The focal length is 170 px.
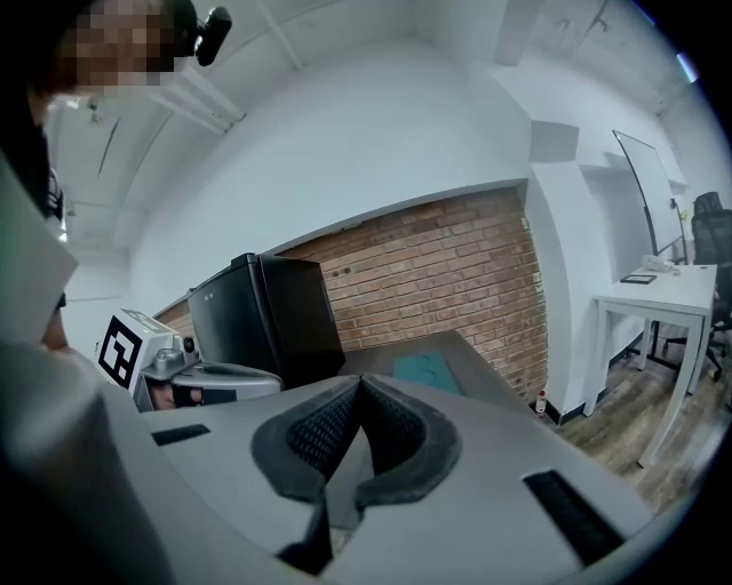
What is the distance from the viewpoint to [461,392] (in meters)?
0.38

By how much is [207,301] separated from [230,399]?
0.49 meters

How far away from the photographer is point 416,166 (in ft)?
2.33

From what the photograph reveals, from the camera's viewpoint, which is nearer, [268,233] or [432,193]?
[432,193]

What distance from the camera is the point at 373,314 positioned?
0.93 meters

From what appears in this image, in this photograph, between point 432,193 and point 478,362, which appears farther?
point 432,193

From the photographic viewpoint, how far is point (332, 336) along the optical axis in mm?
690

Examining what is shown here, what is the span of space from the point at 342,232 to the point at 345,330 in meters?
0.56

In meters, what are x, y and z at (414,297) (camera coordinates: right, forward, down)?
(0.261, 0.876, 0.045)

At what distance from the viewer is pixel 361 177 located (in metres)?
0.77

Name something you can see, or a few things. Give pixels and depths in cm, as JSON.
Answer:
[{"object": "teal box", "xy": [426, 369], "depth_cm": 43.8}]

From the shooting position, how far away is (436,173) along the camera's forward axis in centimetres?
69.2

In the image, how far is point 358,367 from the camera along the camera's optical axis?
27.85 inches

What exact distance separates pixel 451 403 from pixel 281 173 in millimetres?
1211

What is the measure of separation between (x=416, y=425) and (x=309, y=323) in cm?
55.6

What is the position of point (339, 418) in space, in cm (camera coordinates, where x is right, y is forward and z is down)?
(-1.3, 7.5, 6.6)

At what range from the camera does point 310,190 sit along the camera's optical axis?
824 mm

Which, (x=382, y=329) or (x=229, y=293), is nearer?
(x=229, y=293)
